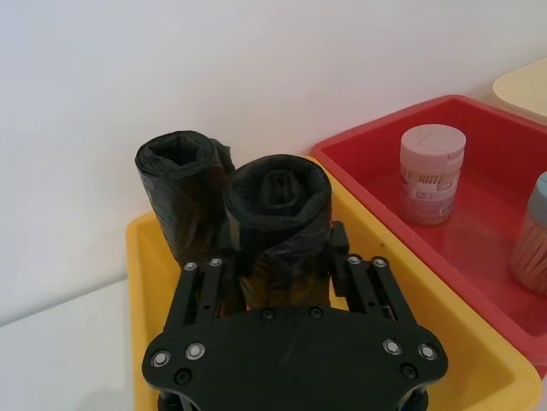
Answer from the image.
Tell me how far into the scene the surface at (242, 172) sits, measured from the camera.
A) 3 in
B) 6 in
B
In this picture, how far from the camera is the surface at (120, 86)?
A) 18 in
B) 5 in
C) 3 in
D) 9 in
D
Please tell me whether the surface at (291, 250) or the surface at (196, 137) is farther from the camera.
A) the surface at (196, 137)
B) the surface at (291, 250)
A
